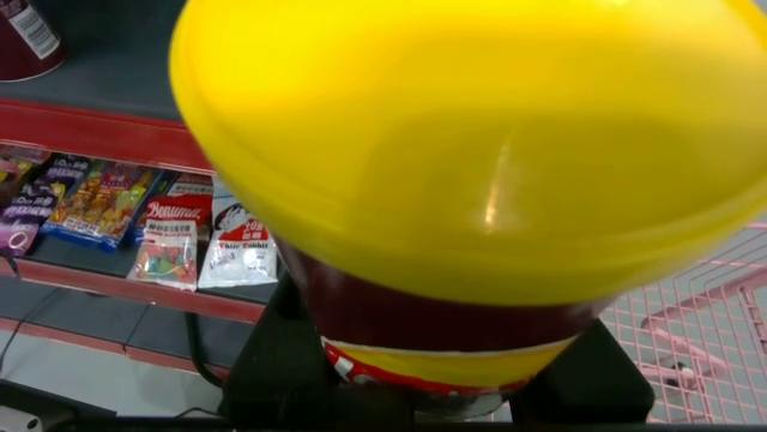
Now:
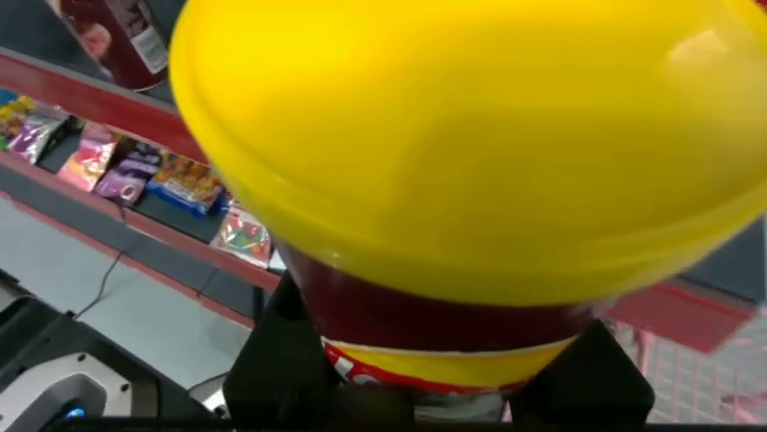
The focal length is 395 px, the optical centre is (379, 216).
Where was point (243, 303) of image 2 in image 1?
[178, 344]
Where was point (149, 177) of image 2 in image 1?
[42, 220]
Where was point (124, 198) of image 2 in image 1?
[13, 248]
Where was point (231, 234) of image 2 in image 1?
[151, 262]
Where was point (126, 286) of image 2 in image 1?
[35, 357]
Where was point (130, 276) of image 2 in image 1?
[37, 346]
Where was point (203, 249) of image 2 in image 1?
[120, 283]
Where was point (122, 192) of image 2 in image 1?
[10, 242]
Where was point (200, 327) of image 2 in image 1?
[132, 382]
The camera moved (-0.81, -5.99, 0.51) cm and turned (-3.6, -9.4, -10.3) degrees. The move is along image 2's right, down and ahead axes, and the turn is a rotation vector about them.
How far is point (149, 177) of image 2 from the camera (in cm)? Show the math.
Same point in image 1: (42, 220)
Lens distortion: small
Without the rotation = (42, 220) rotated by (3.6, 9.4, 10.3) degrees = (145, 148)
Shift in y = 148 - 177 = -29 px
Pixels from centre = 148 - 216 = -68 px
Depth = (focal length * move down - pixels from centre * move ahead) / shift = (395 * (-5.99) - (-68) * 0.51) / (-29) = (-2366.05 - (-34.68)) / (-29) = -2331.37 / (-29) = 80.4 cm
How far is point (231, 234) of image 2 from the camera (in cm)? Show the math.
Same point in image 1: (151, 262)
Lens distortion: small
Without the rotation = (151, 262) rotated by (3.6, 9.4, 10.3) degrees = (229, 202)
Shift in y = 202 - 234 = -32 px
Pixels from centre = 202 - 216 = -14 px
Depth = (focal length * move down - pixels from centre * move ahead) / shift = (395 * (-5.99) - (-14) * 0.51) / (-32) = (-2366.05 - (-7.14)) / (-32) = -2358.91 / (-32) = 73.7 cm
